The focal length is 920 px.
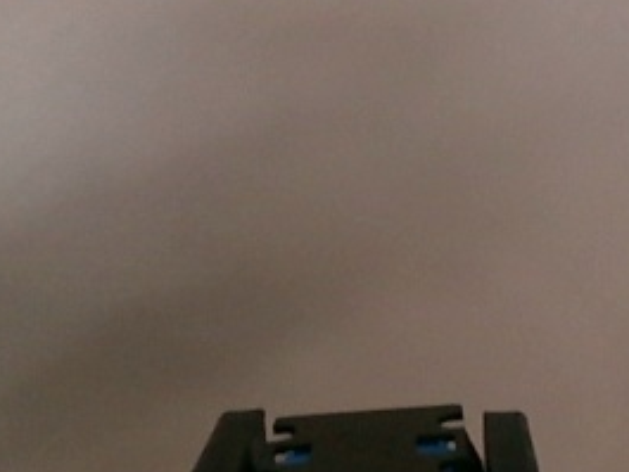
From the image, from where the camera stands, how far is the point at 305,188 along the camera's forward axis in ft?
1.322

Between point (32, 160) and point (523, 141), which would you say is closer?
point (523, 141)

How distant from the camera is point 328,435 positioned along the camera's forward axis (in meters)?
0.159

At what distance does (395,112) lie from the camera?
0.385m

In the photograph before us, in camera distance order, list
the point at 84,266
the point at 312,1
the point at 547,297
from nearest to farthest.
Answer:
the point at 312,1, the point at 547,297, the point at 84,266

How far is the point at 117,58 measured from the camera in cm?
39.5

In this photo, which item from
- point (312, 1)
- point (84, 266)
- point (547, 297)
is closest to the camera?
point (312, 1)

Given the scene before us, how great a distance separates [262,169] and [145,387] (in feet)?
0.392

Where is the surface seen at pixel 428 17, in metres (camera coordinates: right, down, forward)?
(0.047, -0.090, 0.370)

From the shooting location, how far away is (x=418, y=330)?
16.45 inches

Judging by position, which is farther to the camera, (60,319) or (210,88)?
(60,319)

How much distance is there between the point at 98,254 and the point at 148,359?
54 mm

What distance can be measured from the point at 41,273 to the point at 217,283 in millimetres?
79

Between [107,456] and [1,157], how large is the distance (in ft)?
0.490

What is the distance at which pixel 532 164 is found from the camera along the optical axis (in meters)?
0.384

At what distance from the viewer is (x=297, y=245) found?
1.352 feet

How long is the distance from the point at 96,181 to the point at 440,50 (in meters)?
0.161

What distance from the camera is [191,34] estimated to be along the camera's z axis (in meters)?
0.387

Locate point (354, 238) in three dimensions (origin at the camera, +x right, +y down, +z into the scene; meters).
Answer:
(0.018, 0.000, 0.407)

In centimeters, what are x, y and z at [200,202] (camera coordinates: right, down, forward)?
(-4.9, -1.6, 41.2)

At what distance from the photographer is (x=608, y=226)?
0.388m

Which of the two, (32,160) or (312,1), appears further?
(32,160)
